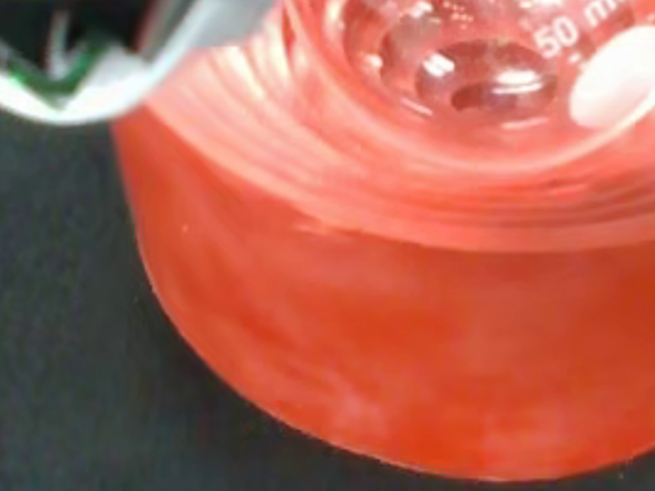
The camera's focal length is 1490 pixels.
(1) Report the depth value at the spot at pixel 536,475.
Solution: 17.5 cm.
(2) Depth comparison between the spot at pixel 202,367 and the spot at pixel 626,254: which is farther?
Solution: The spot at pixel 202,367.
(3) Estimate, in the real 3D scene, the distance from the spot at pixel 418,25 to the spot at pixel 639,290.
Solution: 3.9 cm.
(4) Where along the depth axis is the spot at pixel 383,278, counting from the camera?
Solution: 14.5 cm.
